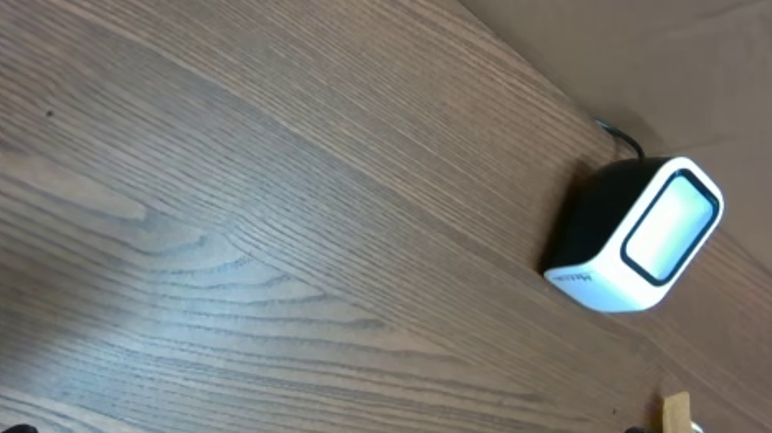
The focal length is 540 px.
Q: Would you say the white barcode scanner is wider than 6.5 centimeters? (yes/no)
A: Yes.
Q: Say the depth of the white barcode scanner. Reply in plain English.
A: The white barcode scanner has a depth from the camera of 41.2 centimeters.
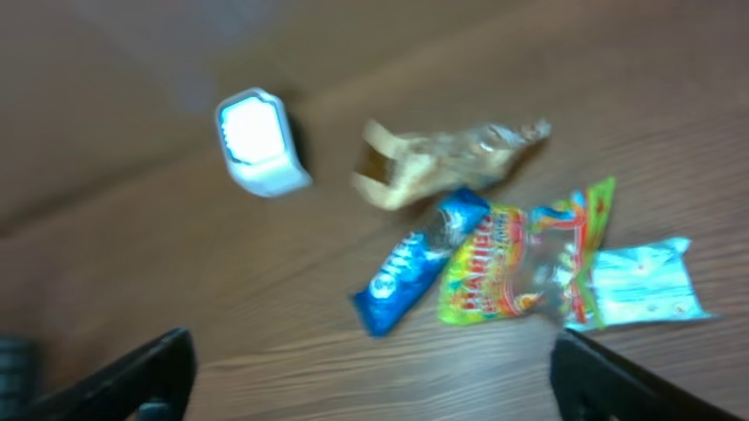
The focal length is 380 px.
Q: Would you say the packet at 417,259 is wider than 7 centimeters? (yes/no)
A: No.
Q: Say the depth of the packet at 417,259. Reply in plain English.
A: The packet at 417,259 has a depth from the camera of 42.4 centimeters.
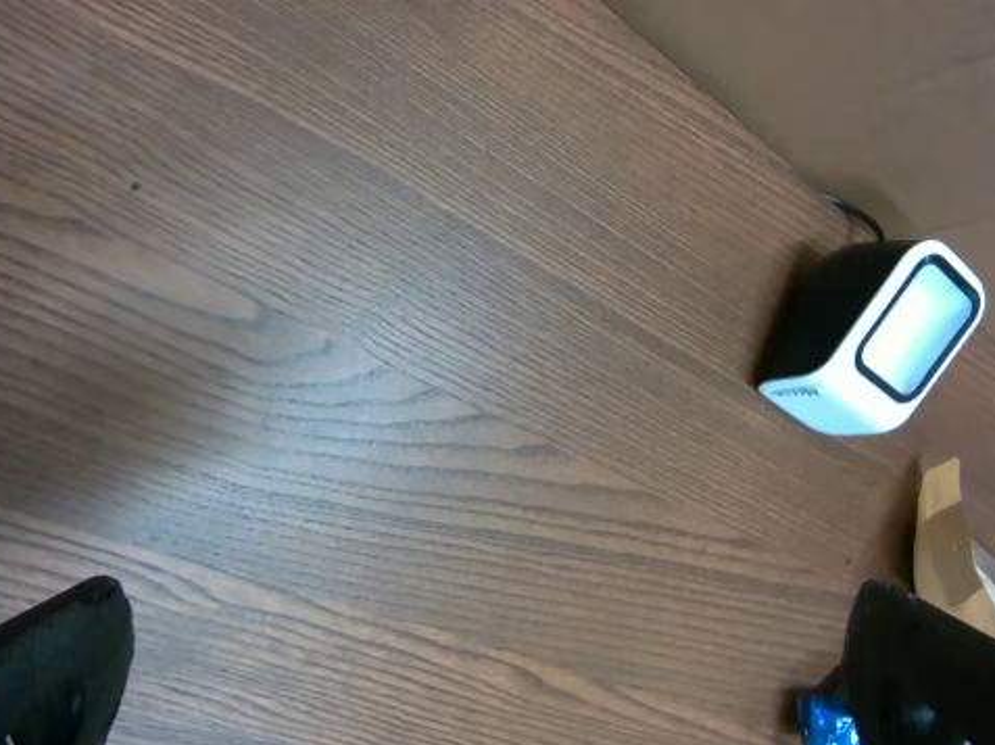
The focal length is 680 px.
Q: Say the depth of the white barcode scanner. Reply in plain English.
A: The white barcode scanner has a depth from the camera of 41.0 centimeters.
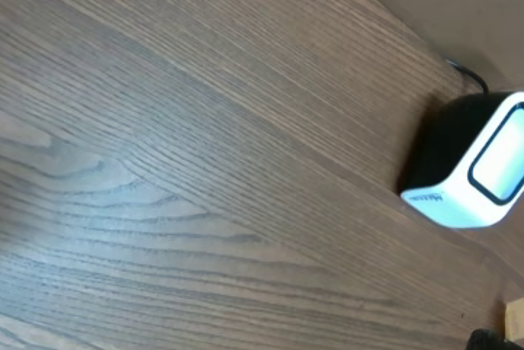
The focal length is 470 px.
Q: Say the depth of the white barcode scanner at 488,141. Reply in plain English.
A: The white barcode scanner at 488,141 has a depth from the camera of 41.2 centimeters.
